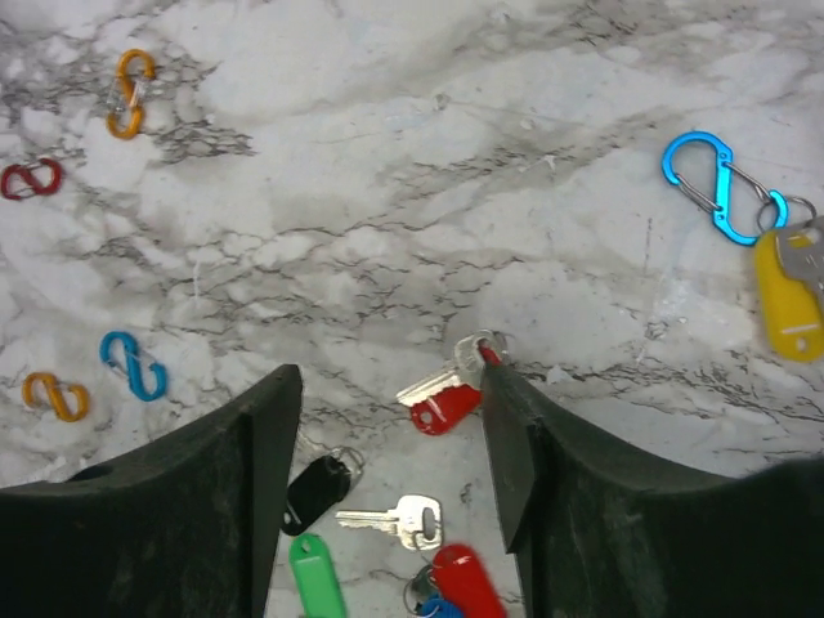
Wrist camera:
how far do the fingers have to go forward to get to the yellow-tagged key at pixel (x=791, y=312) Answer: 3.1 centimetres from the fingertips.
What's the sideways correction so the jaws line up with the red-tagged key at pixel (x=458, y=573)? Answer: 2.6 centimetres to the right, roughly.
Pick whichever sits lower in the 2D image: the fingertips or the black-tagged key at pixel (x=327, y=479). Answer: In the 2D image, the black-tagged key at pixel (x=327, y=479) appears lower than the fingertips.
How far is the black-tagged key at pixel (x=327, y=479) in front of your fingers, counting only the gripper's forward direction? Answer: About 1.1 centimetres.
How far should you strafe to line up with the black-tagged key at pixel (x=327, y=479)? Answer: Probably 3.4 centimetres to the left.
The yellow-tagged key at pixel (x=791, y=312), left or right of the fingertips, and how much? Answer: It's 14.3 centimetres to the right.
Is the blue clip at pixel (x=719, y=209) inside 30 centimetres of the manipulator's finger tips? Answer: Yep.
